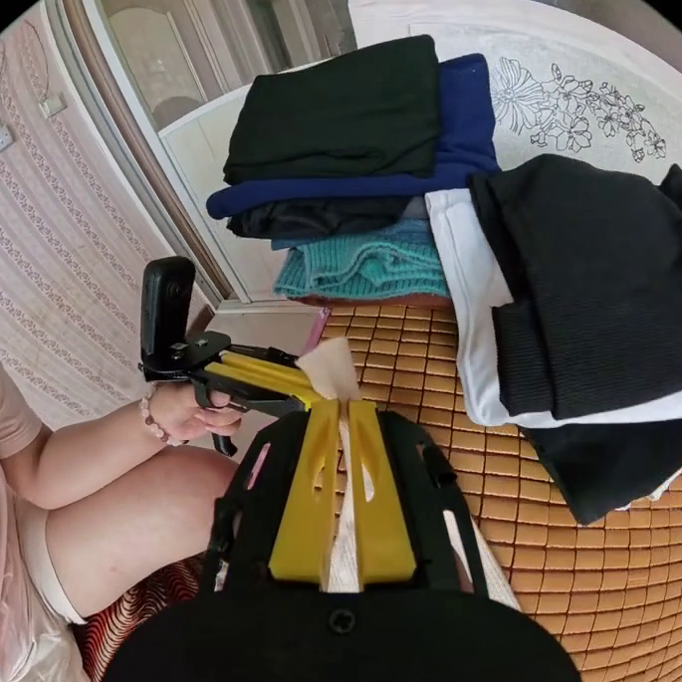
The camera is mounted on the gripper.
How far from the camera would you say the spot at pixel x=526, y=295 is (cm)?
20
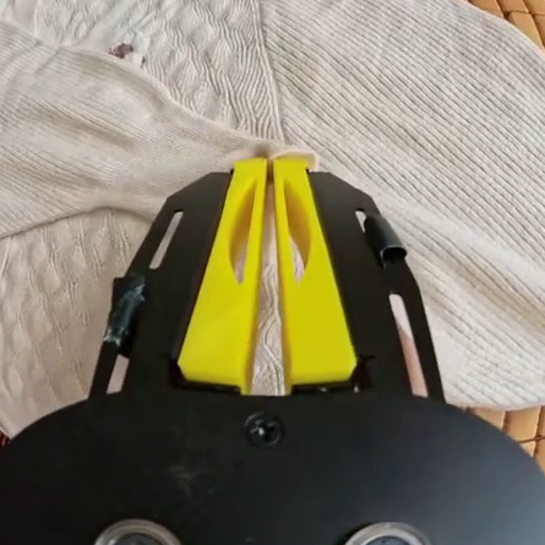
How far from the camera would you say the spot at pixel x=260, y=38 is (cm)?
21
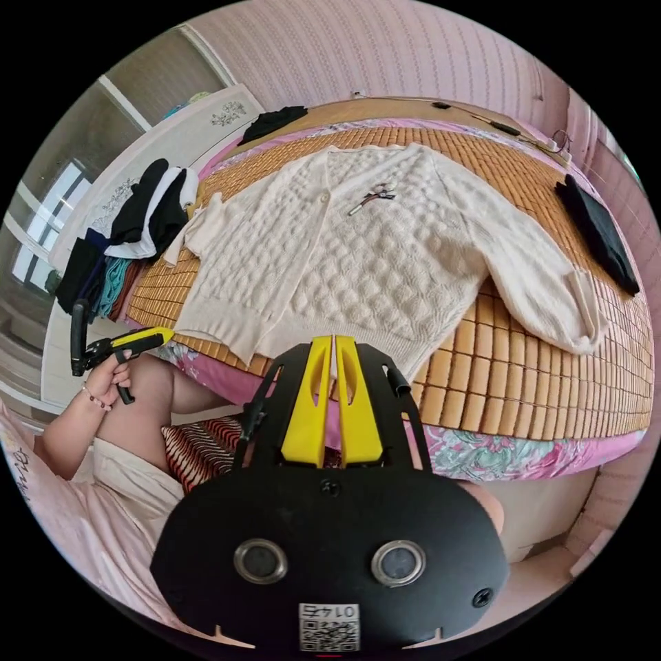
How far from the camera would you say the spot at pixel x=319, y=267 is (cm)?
29
